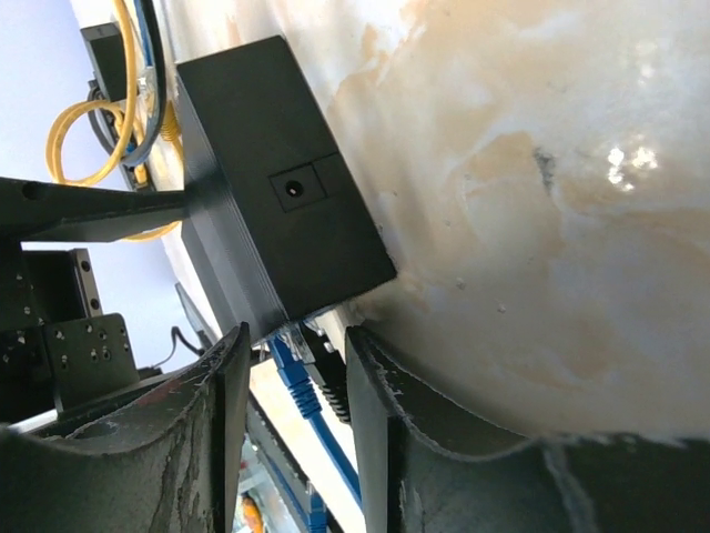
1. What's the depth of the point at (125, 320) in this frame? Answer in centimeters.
85.2 cm
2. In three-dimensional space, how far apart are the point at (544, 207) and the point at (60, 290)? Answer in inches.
9.1 in
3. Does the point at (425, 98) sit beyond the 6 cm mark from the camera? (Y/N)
Y
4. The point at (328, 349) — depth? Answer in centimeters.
14.7 cm
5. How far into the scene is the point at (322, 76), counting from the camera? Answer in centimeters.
10.8 cm
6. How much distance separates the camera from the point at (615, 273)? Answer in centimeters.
6.4 cm
